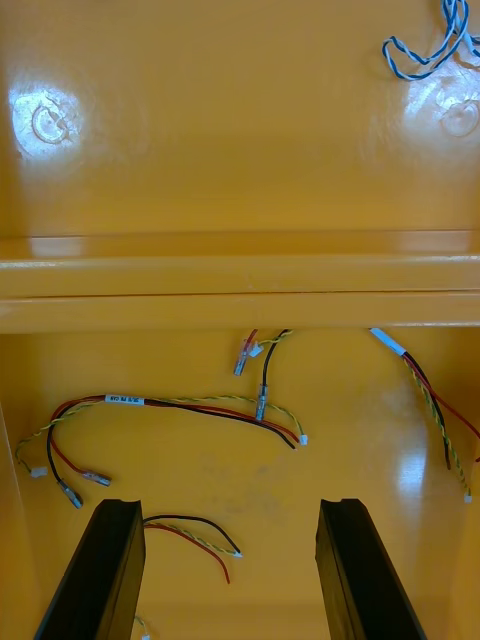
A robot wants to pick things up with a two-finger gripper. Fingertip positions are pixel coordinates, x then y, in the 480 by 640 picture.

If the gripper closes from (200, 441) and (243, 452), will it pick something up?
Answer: No

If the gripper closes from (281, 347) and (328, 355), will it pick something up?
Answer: No

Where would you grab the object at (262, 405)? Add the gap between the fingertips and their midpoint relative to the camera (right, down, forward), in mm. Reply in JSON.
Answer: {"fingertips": [[238, 387], [285, 389]], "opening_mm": 28, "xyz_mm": [18, 41, 236]}

